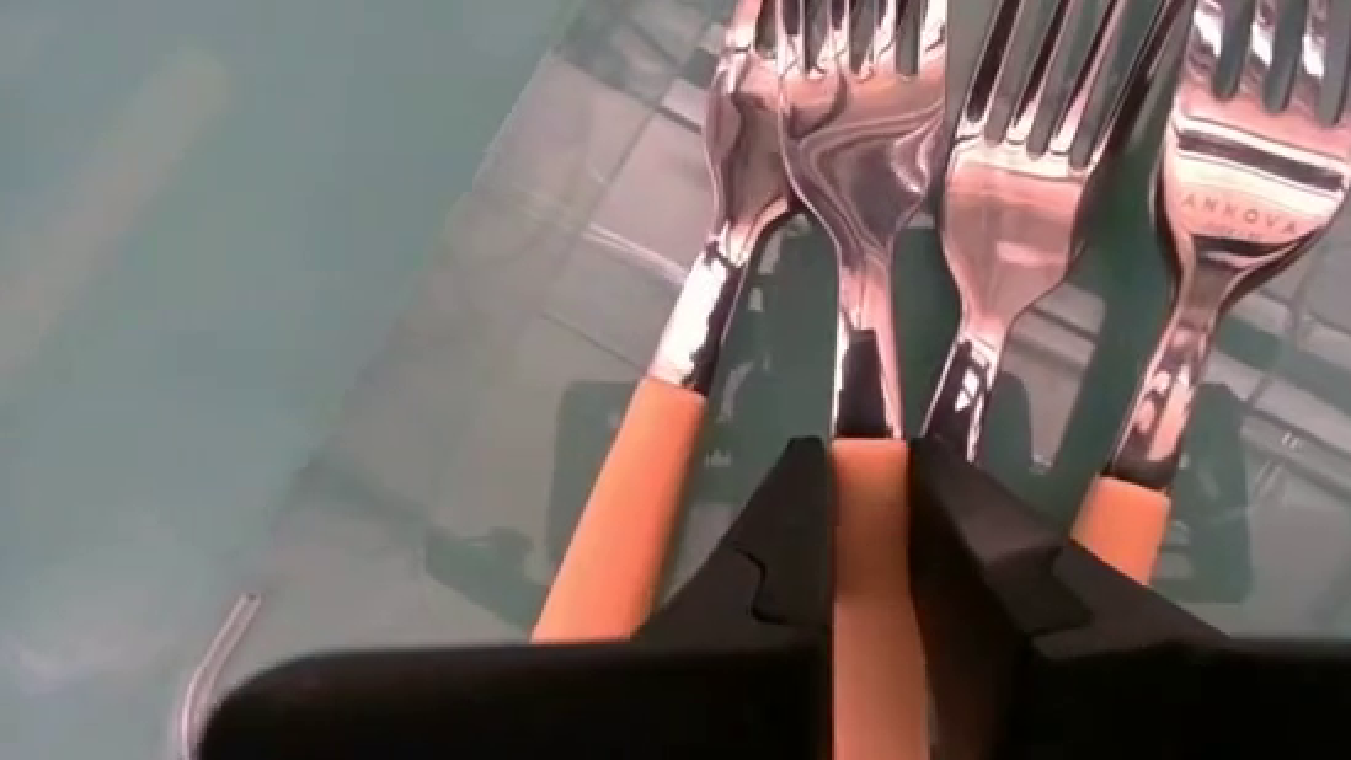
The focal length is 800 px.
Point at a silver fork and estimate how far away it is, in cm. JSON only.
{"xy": [1020, 195], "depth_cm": 10.5}
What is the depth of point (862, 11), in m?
0.11
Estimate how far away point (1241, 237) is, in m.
0.10
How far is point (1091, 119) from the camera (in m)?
0.10
